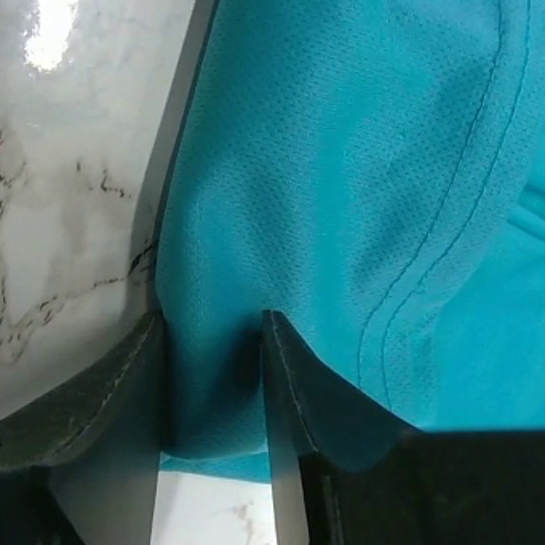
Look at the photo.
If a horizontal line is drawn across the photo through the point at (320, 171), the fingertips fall below it.
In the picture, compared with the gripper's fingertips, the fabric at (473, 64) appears higher.
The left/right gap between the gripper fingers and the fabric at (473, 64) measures 5.8 cm to the right.
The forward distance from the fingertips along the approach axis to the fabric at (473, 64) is 3.7 cm.
